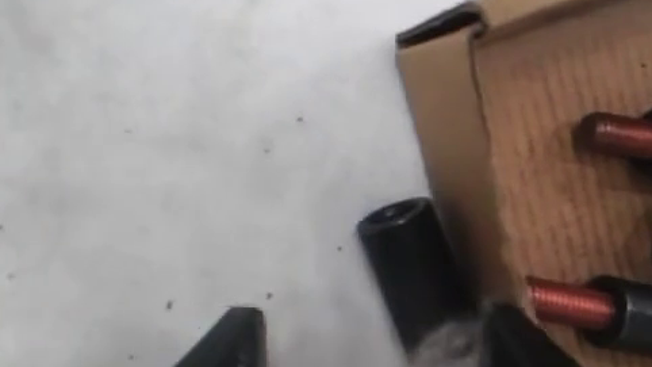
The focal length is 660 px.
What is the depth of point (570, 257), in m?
0.17
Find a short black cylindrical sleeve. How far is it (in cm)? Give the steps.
Location: (409, 266)
Edge pixels: (379, 287), (454, 256)
Apparent size = sqrt((454 - 379)^2 + (287 - 256)^2) = 81 px
Real size ≈ 1.8 cm
Depth = focal length * real size / apparent size = 660 * 1.8 / 81 = 14.7 cm
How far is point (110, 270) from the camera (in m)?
0.14
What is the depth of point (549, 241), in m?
0.17
